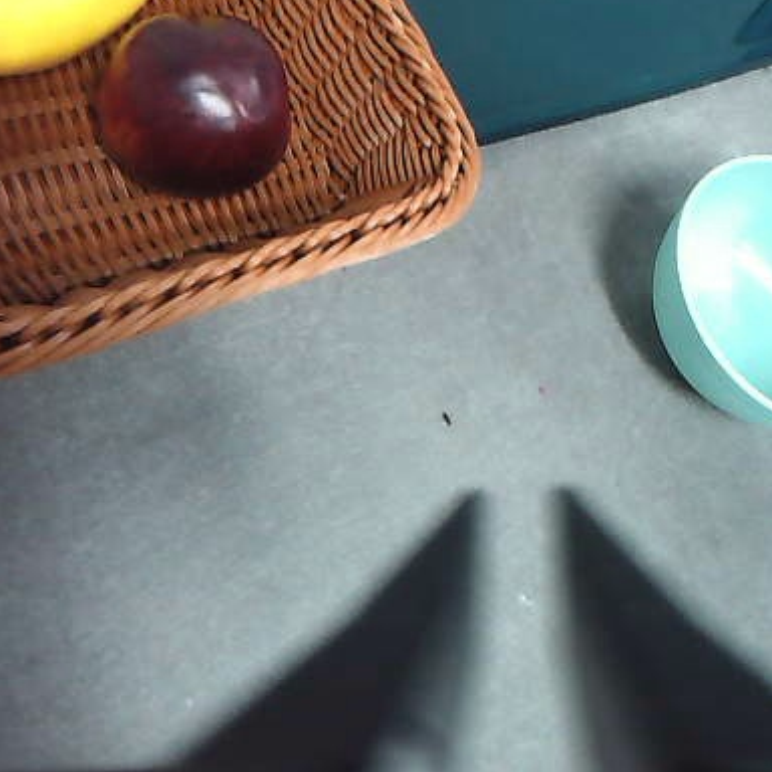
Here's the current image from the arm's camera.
Question: How wide is the apple at (191,103), so I know how far to open the claw (mm)?
Answer: about 59mm

Question: From the camera, how far is the apple at (191,103) (mm)?
Answer: about 283mm

Question: What depth does the camera see the basket at (mm)?
Answer: about 304mm

Question: Give the depth of the banana relative to the camera. In mm, please.
Answer: about 293mm

